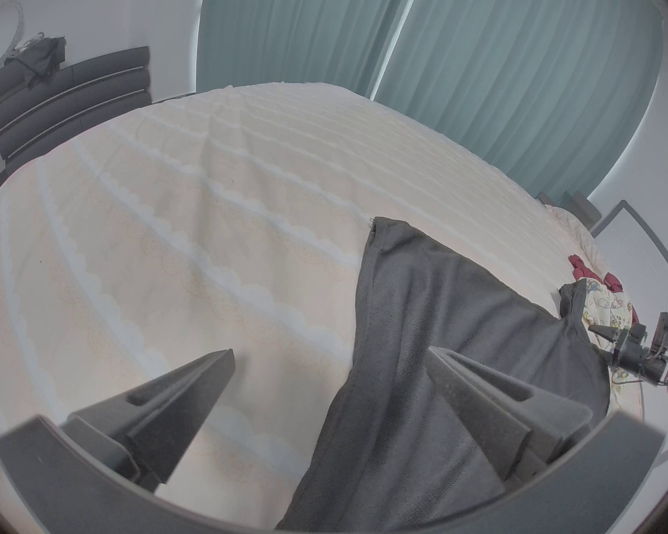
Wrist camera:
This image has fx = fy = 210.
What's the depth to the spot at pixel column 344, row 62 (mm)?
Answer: Roughly 952 mm.
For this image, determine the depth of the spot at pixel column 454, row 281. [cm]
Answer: Roughly 21.0 cm.
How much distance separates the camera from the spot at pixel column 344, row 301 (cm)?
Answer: Roughly 16.6 cm.
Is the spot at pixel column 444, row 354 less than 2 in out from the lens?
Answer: No.
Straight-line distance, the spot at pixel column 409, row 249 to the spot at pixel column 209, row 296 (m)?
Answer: Roughly 0.188 m.
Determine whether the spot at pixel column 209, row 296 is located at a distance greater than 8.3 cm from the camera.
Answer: Yes.
